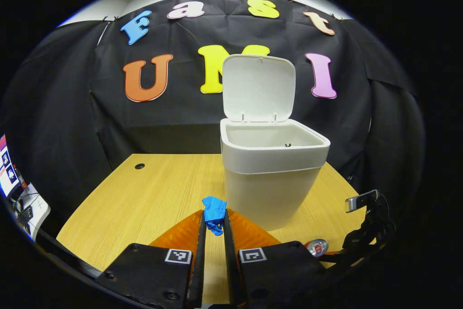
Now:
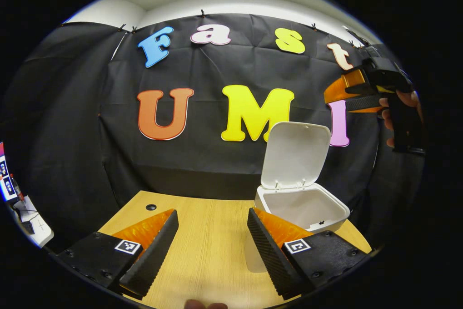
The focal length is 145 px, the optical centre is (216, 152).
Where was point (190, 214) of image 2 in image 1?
[175, 169]
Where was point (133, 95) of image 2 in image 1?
[119, 69]
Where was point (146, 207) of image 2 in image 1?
[136, 166]
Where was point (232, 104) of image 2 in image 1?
[208, 61]
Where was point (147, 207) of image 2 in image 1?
[136, 166]
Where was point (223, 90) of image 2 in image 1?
[199, 51]
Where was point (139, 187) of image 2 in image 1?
[131, 150]
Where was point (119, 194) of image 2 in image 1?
[113, 159]
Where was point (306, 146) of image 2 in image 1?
[268, 80]
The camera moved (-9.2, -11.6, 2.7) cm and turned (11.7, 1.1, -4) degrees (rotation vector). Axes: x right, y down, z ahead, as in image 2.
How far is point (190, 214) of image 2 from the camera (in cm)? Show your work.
In image 1: (175, 169)
Lens distortion: too large to triangulate
Depth by eye ~ 57.7 cm
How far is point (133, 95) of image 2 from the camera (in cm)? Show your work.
In image 1: (119, 69)
Lens distortion: too large to triangulate
Depth by eye ~ 59.3 cm
